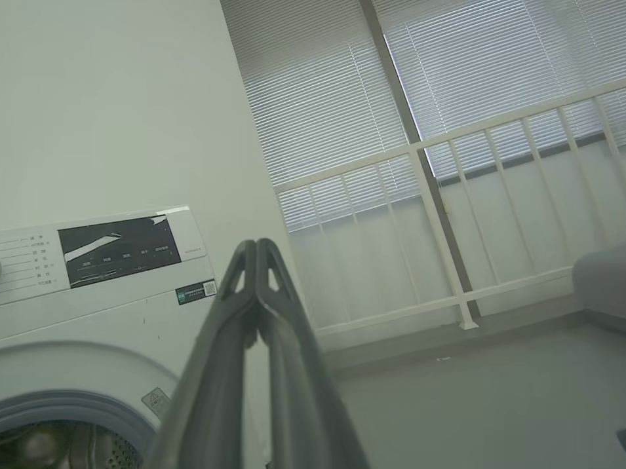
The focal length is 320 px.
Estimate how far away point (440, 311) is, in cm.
160.2
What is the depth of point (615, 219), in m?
1.35
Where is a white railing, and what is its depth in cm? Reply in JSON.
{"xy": [557, 107], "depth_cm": 139.8}
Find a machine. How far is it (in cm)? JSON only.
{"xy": [27, 326], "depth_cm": 37.8}
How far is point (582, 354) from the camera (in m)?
1.07
